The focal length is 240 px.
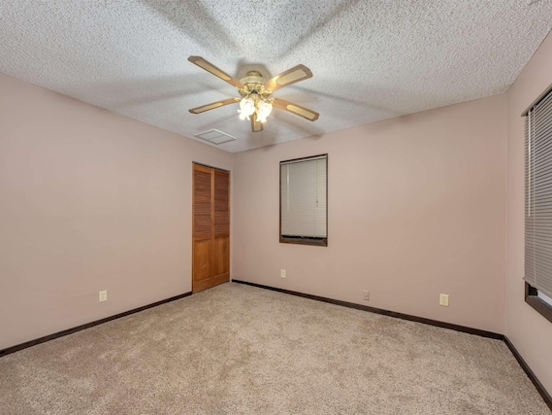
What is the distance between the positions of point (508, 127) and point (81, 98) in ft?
14.6

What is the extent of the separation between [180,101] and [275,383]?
112 inches

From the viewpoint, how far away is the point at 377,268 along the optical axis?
3.06 m

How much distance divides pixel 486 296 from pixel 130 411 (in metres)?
3.26

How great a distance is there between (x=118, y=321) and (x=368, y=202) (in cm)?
344

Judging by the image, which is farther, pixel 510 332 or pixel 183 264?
pixel 183 264

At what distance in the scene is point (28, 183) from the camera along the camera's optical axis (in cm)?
231

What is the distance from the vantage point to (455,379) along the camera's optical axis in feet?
5.82

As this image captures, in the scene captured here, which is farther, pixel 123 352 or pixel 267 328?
pixel 267 328

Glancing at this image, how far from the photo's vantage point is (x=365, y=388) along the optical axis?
171cm

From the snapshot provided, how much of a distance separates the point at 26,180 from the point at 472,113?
4562mm

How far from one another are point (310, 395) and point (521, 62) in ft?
9.96

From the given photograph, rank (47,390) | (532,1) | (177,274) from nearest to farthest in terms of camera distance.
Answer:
1. (532,1)
2. (47,390)
3. (177,274)

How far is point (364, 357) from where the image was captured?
2088mm

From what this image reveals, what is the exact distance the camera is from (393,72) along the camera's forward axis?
203cm

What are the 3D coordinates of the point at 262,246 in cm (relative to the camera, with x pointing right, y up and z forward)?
(-23, -70, 423)

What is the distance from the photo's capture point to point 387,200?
3.01 meters

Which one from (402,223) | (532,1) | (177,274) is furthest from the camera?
(177,274)

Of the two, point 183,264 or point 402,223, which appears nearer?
point 402,223

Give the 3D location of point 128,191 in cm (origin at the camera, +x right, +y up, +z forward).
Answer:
(-190, 20, 310)

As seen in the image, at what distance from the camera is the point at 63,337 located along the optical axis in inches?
96.7

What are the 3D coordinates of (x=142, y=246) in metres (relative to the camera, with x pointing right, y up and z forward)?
(-1.80, -0.53, 3.23)

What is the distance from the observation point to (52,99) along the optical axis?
2472mm
